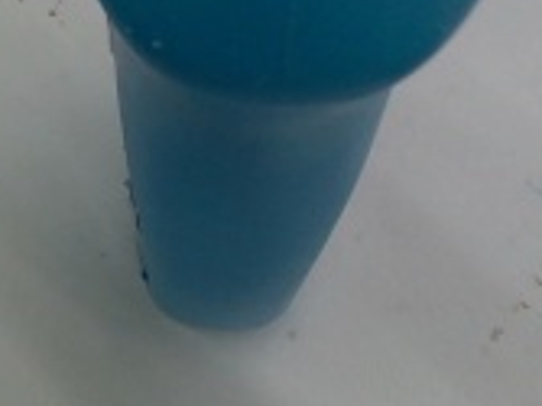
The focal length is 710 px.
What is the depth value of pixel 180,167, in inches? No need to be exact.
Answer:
4 inches
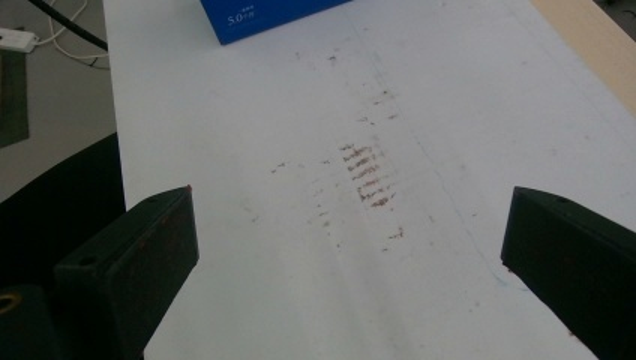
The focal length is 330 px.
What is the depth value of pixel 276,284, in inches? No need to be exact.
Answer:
11 inches
